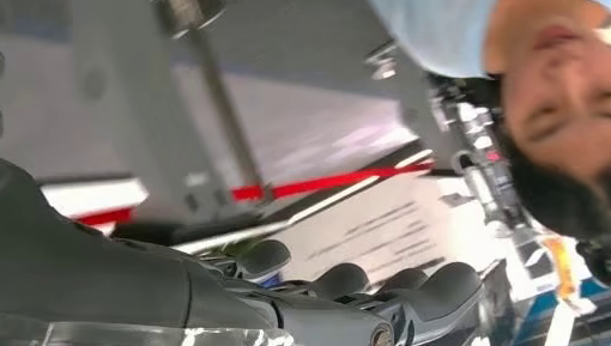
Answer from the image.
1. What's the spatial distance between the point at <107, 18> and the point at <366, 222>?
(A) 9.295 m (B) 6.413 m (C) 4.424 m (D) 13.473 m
(C)
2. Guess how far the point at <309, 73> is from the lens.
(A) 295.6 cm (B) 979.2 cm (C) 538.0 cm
(A)
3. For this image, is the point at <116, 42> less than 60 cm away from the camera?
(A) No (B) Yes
(A)
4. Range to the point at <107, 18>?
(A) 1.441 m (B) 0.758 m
(A)
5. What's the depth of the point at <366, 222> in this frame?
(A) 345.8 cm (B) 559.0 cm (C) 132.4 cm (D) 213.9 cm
(B)
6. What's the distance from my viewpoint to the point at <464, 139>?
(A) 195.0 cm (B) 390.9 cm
(A)
